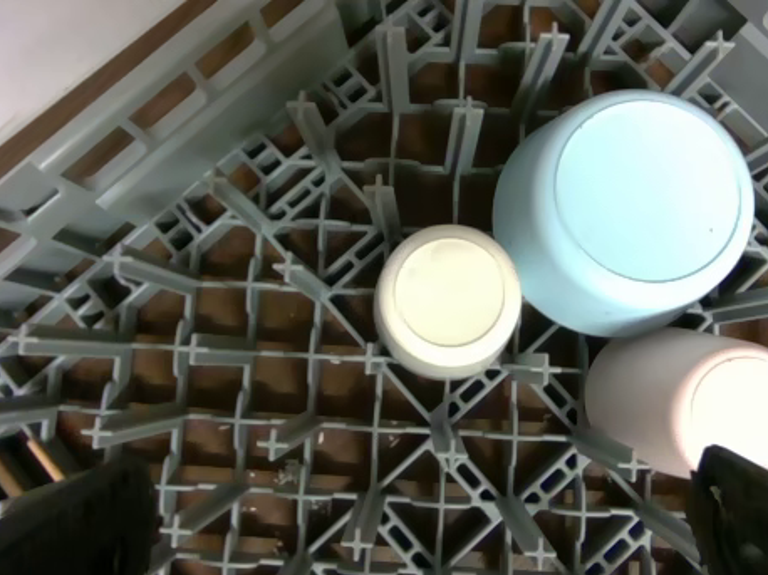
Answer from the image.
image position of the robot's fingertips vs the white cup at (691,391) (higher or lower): lower
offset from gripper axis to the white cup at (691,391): 11.2 cm to the right; 5.4 cm down
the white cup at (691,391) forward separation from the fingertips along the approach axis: 11.3 cm
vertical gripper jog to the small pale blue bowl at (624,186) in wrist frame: 1.9 cm up
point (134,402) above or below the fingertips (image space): above
